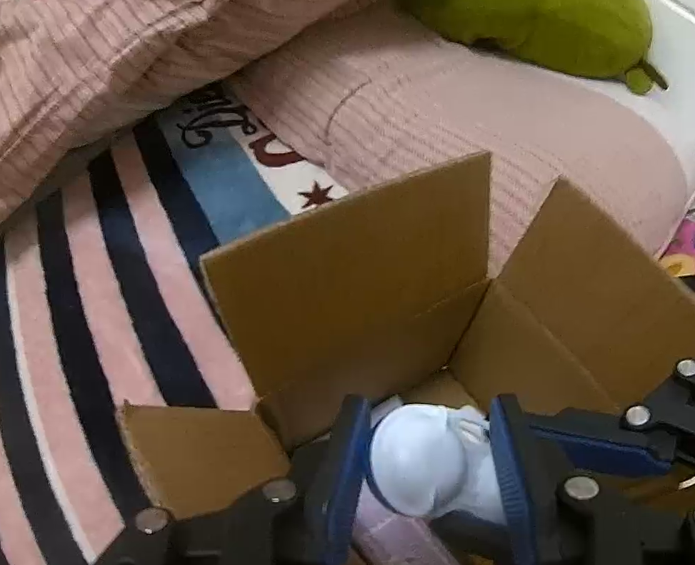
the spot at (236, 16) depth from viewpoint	356 mm
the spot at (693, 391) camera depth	101 mm
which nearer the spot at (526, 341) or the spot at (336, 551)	the spot at (336, 551)
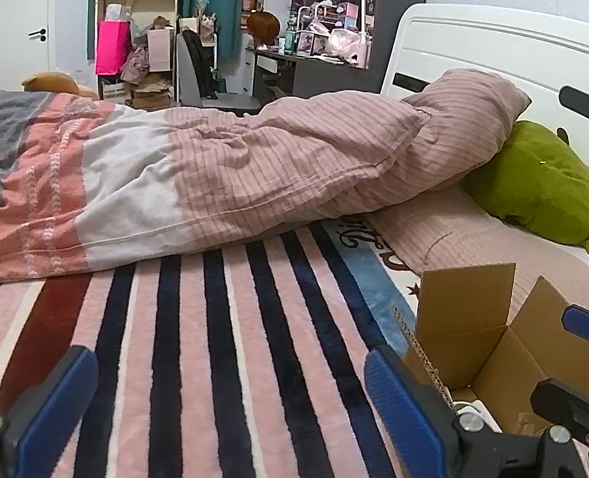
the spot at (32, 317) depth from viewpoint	358 mm
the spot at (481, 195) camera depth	686 mm
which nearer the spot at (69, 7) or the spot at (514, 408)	the spot at (514, 408)
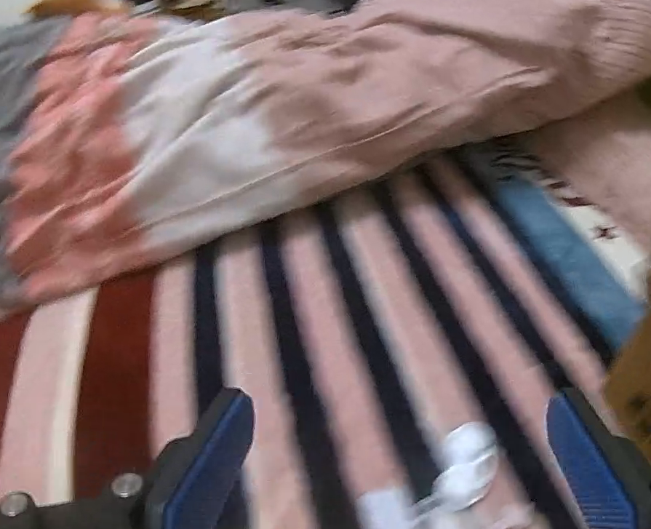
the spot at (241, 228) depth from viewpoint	483 mm
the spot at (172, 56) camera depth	462 mm
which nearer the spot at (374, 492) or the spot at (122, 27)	the spot at (374, 492)
